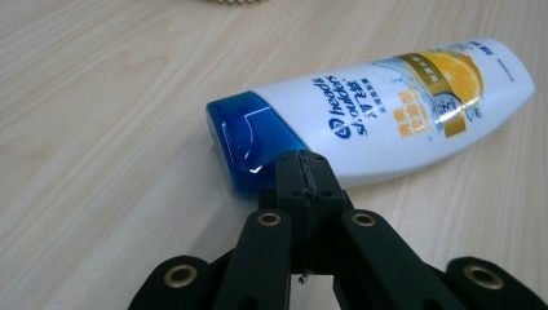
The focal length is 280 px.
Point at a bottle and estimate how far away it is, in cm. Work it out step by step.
Position in the image: (387, 114)
Endpoints: (362, 65), (387, 178)
Size in the image = √((387 - 362)² + (178 - 65)²) = 116 px
Actual size ≈ 5.7 cm
Depth = focal length × actual size / size in the image = 280 × 5.7 / 116 = 13.8 cm
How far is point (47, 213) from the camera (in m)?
0.120
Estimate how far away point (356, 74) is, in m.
0.135
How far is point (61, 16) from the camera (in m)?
0.175
